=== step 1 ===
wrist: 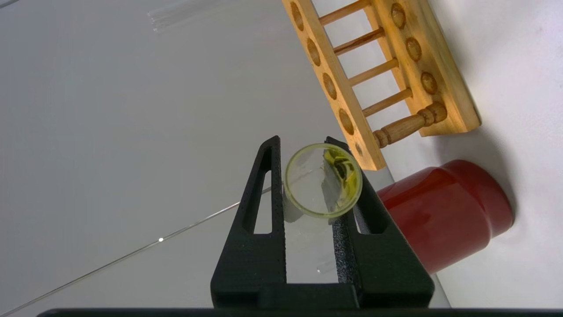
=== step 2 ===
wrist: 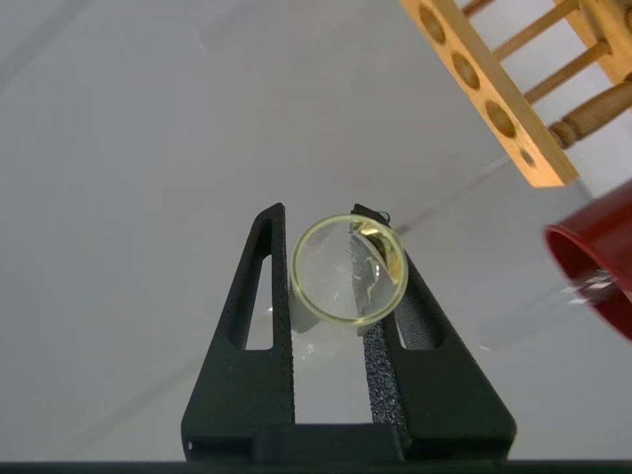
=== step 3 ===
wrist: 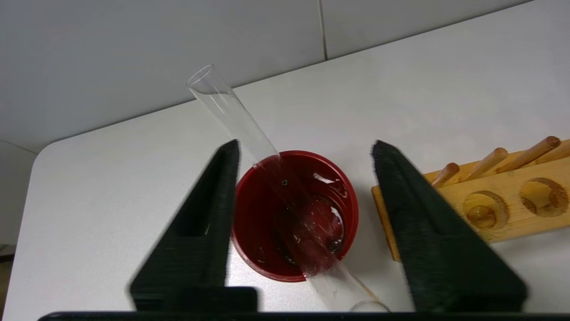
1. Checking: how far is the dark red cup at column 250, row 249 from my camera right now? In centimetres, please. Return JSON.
{"answer_cm": 18.9}
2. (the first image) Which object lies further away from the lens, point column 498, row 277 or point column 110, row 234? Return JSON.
{"answer": "point column 110, row 234"}
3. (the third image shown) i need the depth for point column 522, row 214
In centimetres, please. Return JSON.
{"answer_cm": 15.5}
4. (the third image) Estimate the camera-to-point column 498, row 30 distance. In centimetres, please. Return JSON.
{"answer_cm": 29.6}
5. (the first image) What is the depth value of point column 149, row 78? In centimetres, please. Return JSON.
{"answer_cm": 40.6}
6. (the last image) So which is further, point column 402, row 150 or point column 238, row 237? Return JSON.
{"answer": "point column 402, row 150"}
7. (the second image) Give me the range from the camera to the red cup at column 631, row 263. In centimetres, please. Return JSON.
{"answer_cm": 21.3}
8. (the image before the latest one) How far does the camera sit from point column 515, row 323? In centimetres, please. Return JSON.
{"answer_cm": 44.0}
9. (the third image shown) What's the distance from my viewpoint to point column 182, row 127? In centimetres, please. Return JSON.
{"answer_cm": 34.1}
